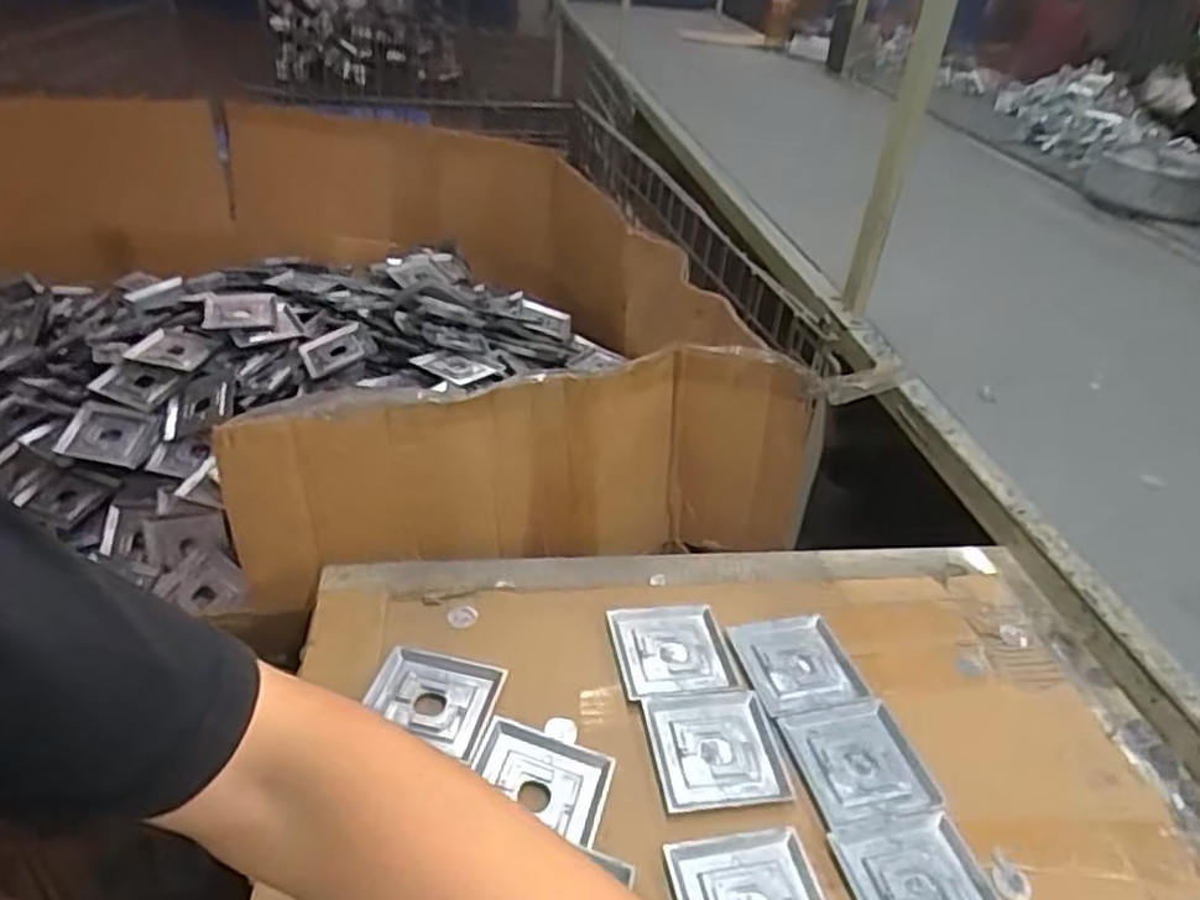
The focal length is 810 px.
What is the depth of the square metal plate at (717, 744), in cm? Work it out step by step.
Edge pixels: (652, 760), (777, 744)
Physical size: about 9.0 cm
Size in the image = sqrt((777 - 652)^2 + (760 - 744)^2) = 126 px
Depth = focal length * physical size / size in the image = 810 * 9.0 / 126 = 57.9 cm
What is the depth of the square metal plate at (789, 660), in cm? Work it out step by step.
Edge pixels: (726, 630), (869, 695)
Physical size: about 12.6 cm
Size in the image = sqrt((869 - 726)^2 + (695 - 630)^2) = 157 px
Depth = focal length * physical size / size in the image = 810 * 12.6 / 157 = 65.0 cm
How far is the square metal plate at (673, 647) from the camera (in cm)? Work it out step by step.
Edge pixels: (615, 656), (725, 642)
Physical size: about 9.0 cm
Size in the image = sqrt((725 - 615)^2 + (656 - 642)^2) = 111 px
Depth = focal length * physical size / size in the image = 810 * 9.0 / 111 = 65.7 cm
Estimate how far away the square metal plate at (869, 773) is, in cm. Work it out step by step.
Edge pixels: (777, 719), (941, 805)
Physical size: about 13.4 cm
Size in the image = sqrt((941 - 777)^2 + (805 - 719)^2) = 185 px
Depth = focal length * physical size / size in the image = 810 * 13.4 / 185 = 58.7 cm
